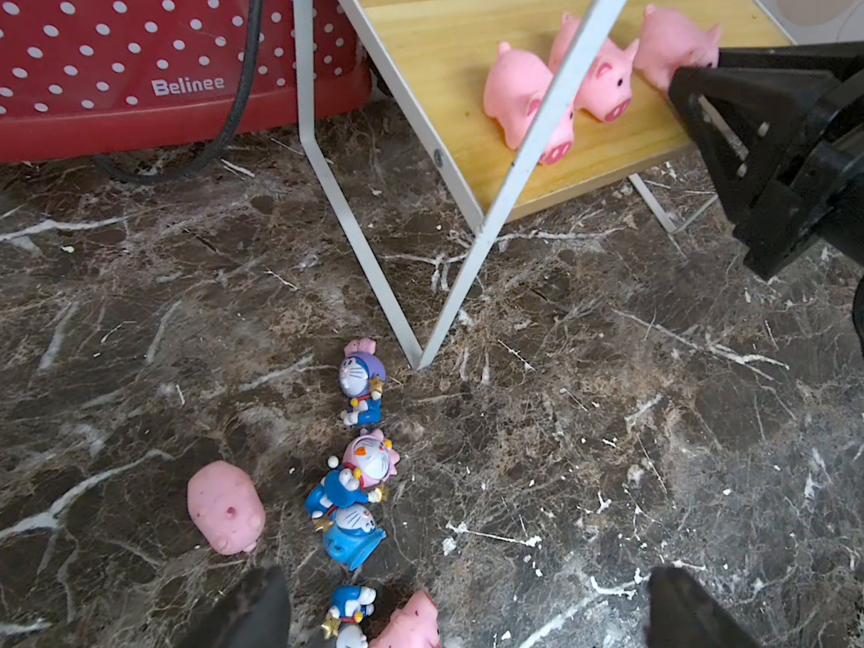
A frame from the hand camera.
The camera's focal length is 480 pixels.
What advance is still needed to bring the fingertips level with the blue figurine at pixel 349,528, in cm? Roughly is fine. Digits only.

12

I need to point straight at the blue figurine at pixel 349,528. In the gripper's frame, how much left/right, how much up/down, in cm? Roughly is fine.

left by 6; down by 12

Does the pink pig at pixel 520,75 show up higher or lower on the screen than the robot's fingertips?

higher

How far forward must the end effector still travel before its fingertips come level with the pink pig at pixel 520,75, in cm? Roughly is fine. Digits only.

16

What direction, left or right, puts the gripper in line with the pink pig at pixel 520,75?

right

